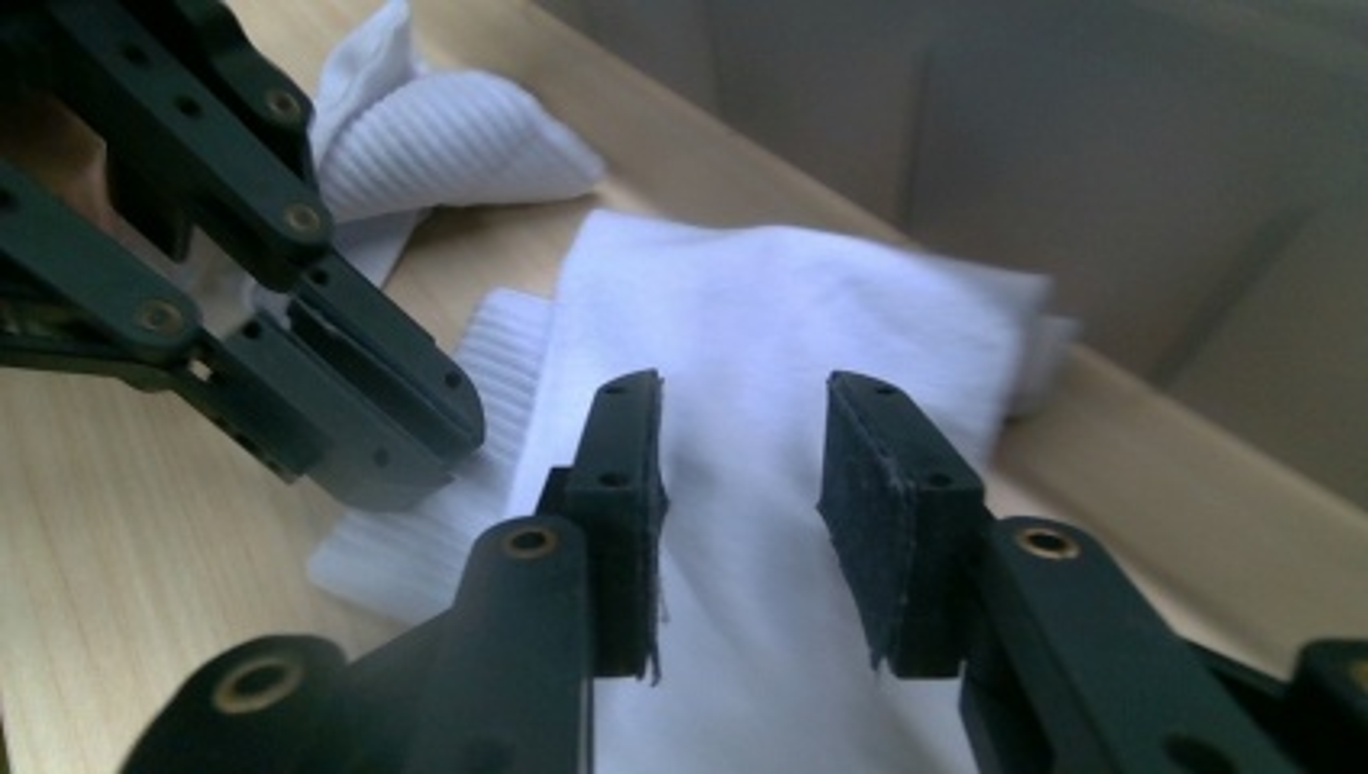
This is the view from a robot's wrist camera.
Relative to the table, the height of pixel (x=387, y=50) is 3.4 cm.
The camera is 12.2 cm above the table.
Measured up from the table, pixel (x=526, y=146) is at 2.2 cm.
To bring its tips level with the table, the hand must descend 2.3 cm.
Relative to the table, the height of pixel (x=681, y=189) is 0.0 cm.
